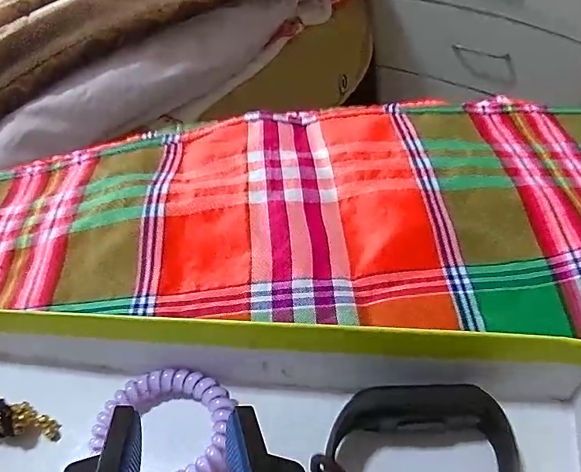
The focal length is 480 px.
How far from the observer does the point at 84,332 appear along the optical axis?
16.0cm

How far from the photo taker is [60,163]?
0.28 m

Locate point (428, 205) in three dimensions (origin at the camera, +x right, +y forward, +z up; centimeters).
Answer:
(6.5, 21.8, 1.5)

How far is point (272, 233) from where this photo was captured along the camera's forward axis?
21.1cm

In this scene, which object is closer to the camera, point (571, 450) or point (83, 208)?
point (571, 450)

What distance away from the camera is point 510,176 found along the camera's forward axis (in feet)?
0.76

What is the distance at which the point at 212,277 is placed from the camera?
202 millimetres

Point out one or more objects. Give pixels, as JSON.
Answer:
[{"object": "purple hair tie", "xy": [163, 442]}]

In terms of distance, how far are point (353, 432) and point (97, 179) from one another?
19.5 cm

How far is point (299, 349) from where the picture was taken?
151 mm

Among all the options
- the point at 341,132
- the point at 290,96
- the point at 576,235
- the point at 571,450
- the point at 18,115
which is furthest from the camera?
the point at 290,96

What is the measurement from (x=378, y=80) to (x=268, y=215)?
71.3 centimetres

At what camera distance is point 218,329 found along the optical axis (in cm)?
15.1

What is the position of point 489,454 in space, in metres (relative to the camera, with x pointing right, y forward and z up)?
(0.071, 0.139, -0.069)

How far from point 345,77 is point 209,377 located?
72.2cm

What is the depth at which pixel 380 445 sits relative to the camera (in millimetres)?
146

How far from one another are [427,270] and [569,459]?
0.10 metres

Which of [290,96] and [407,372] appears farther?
[290,96]
